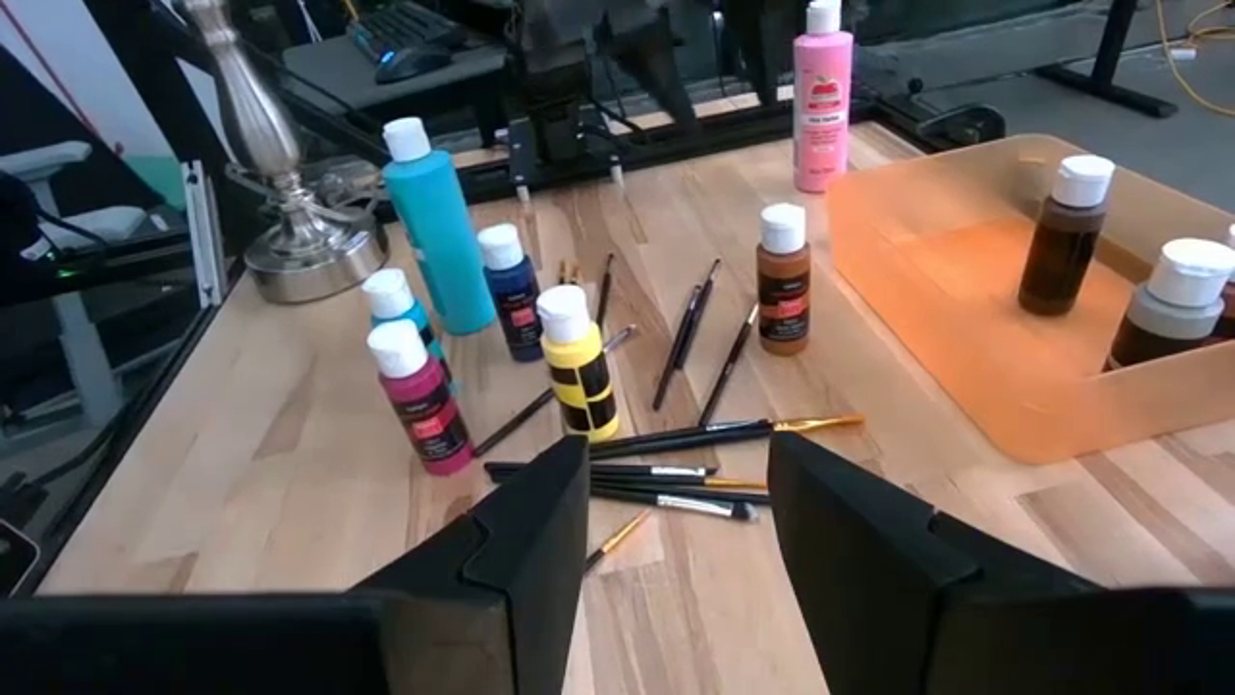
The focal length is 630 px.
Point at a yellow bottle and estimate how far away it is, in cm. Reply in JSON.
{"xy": [572, 346], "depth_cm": 34.5}
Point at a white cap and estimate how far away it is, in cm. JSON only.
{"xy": [396, 346], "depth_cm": 33.4}
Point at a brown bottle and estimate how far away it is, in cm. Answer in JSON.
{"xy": [782, 253], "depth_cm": 38.3}
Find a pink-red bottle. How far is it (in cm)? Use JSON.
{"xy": [824, 45], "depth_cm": 52.6}
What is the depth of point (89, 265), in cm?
68.6
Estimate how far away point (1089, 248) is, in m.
0.381
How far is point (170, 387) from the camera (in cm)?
50.7
